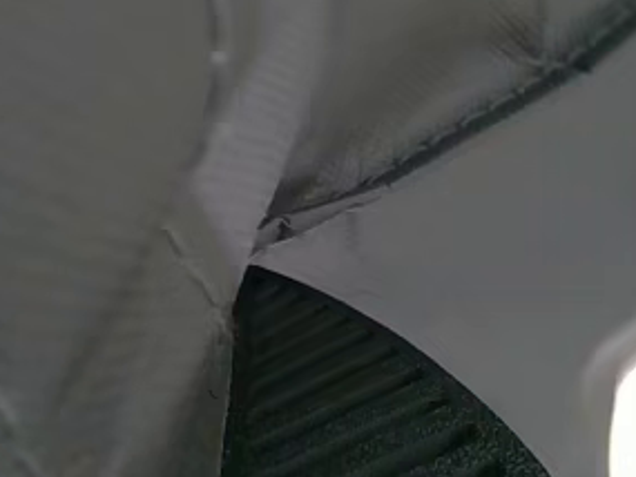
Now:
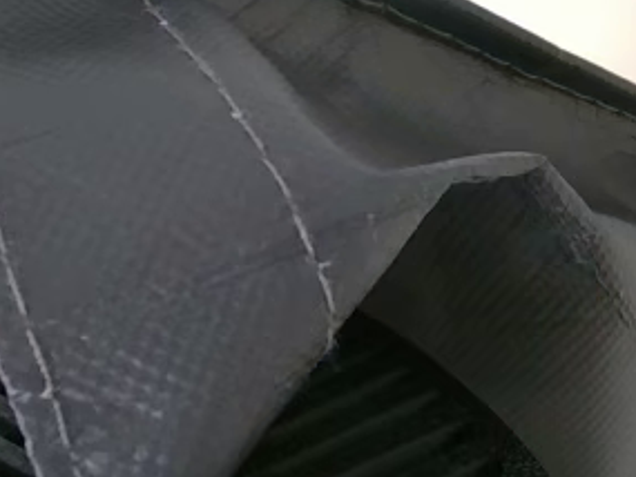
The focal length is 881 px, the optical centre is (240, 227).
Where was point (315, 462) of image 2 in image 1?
on the gripper
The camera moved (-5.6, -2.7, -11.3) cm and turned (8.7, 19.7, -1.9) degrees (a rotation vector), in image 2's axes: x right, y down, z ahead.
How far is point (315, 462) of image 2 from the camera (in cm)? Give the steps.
In image 1: it moves with the camera, so can't triangulate
Estimated depth ≈ 8.3 cm
